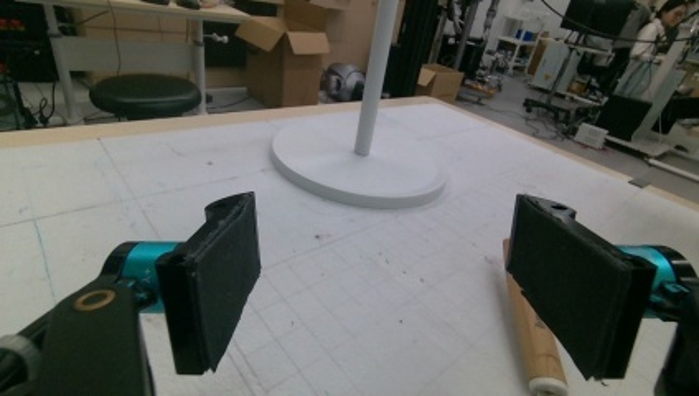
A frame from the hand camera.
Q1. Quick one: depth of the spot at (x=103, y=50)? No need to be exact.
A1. Around 161 cm

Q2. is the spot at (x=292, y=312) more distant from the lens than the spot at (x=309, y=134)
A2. No

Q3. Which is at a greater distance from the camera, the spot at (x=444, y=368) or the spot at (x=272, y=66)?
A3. The spot at (x=272, y=66)

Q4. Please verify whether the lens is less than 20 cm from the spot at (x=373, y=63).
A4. No

